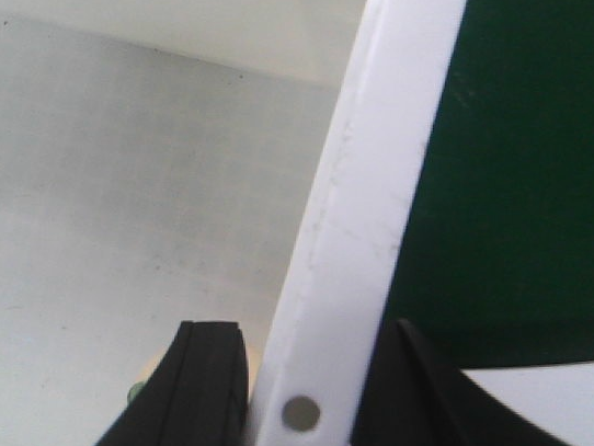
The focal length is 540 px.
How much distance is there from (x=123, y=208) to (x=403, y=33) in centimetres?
26.6

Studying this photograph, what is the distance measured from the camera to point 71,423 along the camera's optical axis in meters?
0.32

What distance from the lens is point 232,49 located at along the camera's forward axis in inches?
11.96

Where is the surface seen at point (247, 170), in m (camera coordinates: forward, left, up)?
(0.327, 0.030, 0.032)

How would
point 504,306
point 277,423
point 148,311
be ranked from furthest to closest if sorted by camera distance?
point 504,306 > point 148,311 > point 277,423

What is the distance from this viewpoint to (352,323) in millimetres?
98

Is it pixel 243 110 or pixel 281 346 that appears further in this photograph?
pixel 243 110

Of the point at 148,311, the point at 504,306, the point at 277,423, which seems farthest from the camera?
the point at 504,306

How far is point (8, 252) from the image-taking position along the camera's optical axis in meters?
0.34

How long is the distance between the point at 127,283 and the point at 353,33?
19.5 cm

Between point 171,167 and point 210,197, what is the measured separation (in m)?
0.03

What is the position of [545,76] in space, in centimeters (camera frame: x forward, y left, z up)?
(41.3, -18.8, 11.1)

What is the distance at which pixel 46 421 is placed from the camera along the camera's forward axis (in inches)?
12.51

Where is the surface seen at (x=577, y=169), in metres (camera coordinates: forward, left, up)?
(0.397, -0.203, 0.039)

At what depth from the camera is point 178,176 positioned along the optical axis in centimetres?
33.3

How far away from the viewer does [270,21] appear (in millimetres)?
260

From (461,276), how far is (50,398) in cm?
27.7

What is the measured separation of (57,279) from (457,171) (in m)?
0.28

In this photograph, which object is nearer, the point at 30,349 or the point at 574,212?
the point at 30,349

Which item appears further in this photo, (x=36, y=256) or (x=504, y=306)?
(x=504, y=306)

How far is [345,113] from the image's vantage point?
0.10m

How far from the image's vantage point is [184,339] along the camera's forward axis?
0.11 meters

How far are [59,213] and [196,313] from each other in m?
0.11
